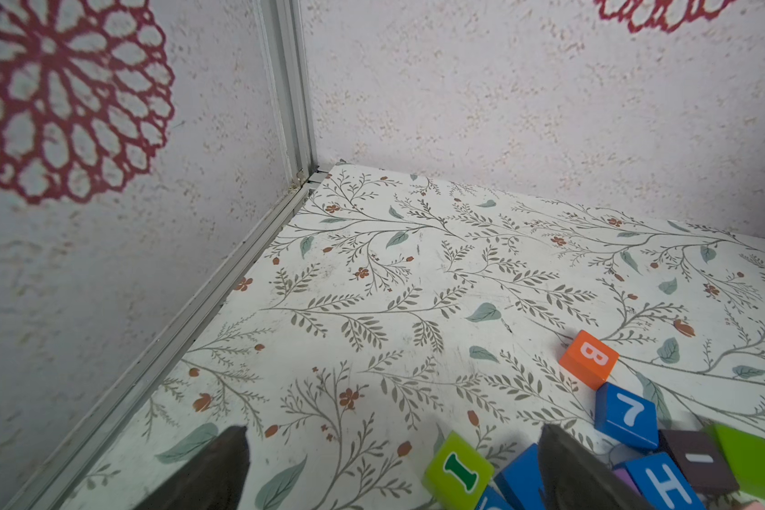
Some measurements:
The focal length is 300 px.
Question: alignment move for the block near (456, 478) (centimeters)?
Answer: Right: 3.0 centimeters and down: 7.9 centimeters

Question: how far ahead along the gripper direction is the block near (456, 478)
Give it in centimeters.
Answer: About 3.6 centimeters

